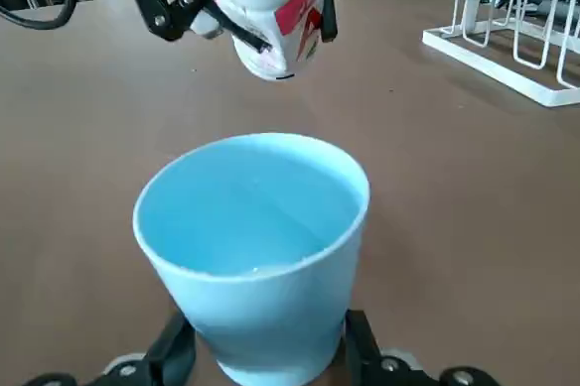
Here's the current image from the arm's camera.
Input: depth of the cup seen at (256, 248)
Output: 179 mm
Input: teleop check: sideways distance from claw to the cup seen at (256, 248)?
Output: left: 9 mm
